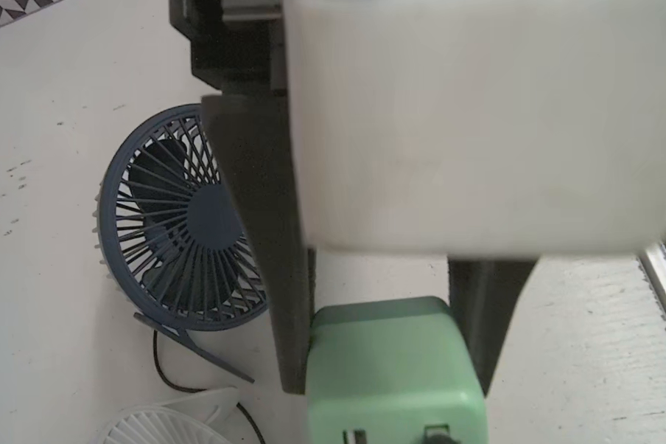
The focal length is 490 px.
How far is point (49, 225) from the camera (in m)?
0.460
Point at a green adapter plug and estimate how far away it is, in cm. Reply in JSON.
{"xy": [409, 392], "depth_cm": 10.7}
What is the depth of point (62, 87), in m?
0.559
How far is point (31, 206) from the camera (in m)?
0.480
